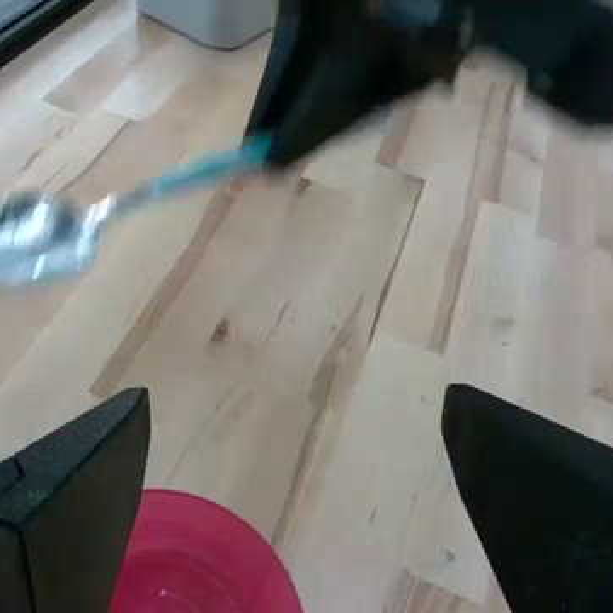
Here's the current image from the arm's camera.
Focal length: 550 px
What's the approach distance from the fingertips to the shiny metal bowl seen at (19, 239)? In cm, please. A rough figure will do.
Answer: ~9 centimetres
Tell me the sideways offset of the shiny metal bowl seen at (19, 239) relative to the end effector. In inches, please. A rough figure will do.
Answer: left 4 inches
